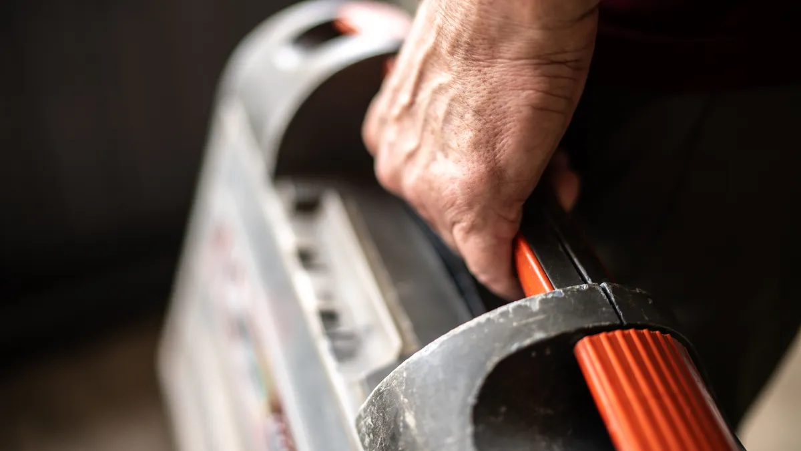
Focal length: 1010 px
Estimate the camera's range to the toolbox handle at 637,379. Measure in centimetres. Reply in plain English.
The camera is 46.0 cm from the toolbox handle at 637,379.
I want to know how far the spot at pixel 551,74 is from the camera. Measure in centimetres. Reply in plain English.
Maybe 52.8 cm.
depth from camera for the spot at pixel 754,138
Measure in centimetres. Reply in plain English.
68.0 cm from the camera.
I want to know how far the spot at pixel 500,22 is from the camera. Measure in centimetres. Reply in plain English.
Its depth is about 52.0 cm.
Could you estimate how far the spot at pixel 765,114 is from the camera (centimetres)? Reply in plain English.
That's 67.0 cm.
